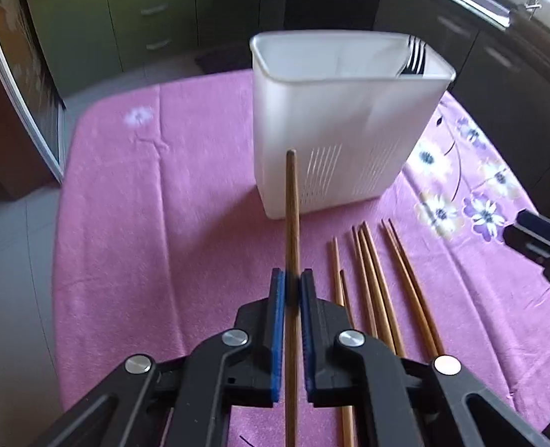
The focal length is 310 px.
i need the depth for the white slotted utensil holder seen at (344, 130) Approx. 201 millimeters
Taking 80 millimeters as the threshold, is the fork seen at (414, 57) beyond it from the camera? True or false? True
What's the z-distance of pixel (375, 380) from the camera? Approx. 64 millimeters
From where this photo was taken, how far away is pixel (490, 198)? Approx. 325 millimeters
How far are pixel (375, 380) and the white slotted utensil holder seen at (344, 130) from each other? Approx. 173 millimeters
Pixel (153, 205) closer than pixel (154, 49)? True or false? True
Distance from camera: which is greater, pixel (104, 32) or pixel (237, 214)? Pixel (104, 32)
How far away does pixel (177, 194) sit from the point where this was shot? Approx. 301 millimeters
